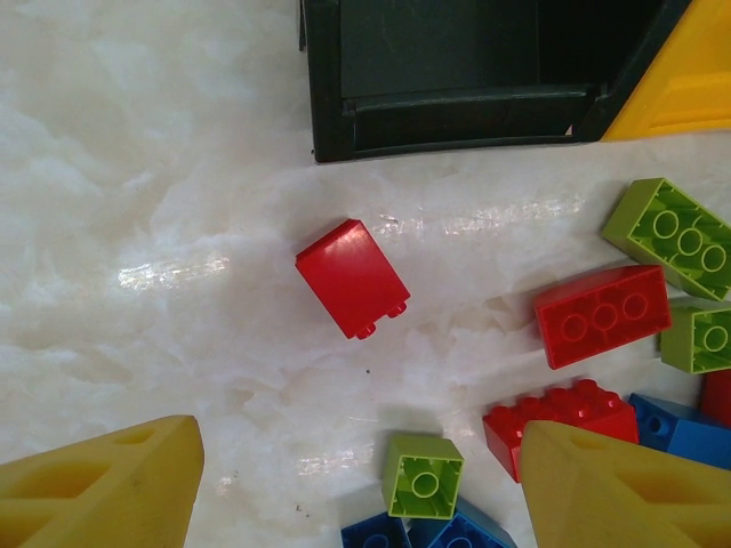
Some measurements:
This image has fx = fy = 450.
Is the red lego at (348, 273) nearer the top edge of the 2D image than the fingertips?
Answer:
yes
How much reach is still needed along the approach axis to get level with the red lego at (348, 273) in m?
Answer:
0.094 m
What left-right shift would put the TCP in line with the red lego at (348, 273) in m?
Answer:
left 0.005 m
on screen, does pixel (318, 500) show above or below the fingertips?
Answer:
below
